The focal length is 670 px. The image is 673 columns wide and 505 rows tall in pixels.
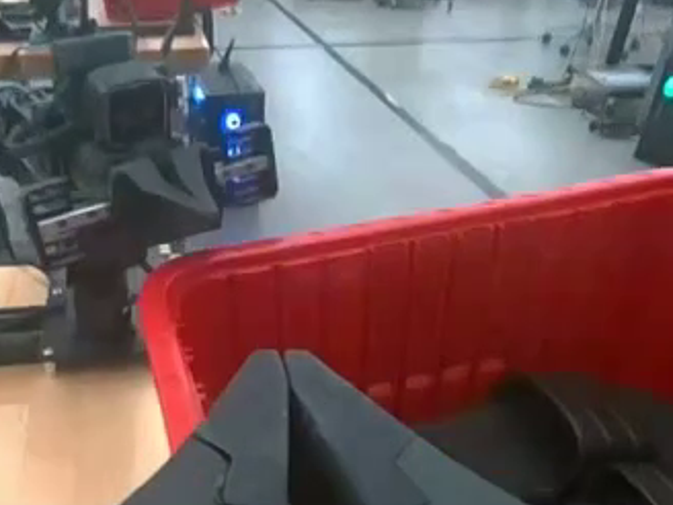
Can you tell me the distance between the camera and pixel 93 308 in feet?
2.013

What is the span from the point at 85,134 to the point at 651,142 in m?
3.385

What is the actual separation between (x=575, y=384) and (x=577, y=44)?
4.556 m

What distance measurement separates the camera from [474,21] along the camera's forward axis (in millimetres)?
5321

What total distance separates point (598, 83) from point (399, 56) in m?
1.402

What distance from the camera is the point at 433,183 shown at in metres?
2.980

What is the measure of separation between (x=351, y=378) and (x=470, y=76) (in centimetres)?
414.4

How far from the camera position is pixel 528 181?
3054 mm

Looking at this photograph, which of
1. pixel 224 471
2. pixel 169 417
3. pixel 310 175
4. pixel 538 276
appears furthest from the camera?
pixel 310 175

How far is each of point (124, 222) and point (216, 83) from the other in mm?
2589

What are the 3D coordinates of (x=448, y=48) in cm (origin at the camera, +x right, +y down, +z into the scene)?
(76.8, -144.5, 497.8)

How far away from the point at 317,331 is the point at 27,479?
26.8cm

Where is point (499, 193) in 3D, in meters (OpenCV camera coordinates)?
(0.662, -0.240, 2.931)

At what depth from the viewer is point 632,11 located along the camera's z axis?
4224mm

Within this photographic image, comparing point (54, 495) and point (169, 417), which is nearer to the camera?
point (169, 417)

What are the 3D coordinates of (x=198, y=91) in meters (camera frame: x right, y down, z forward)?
(-0.586, -0.679, 2.780)

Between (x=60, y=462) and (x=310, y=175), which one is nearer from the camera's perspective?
(x=60, y=462)

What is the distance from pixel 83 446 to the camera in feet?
1.771

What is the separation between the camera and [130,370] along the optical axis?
2.068ft

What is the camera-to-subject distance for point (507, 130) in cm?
360.0

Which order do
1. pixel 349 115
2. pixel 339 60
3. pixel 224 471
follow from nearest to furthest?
pixel 224 471
pixel 349 115
pixel 339 60

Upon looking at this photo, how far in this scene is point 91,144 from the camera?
1.475ft

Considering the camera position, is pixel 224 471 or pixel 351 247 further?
pixel 351 247
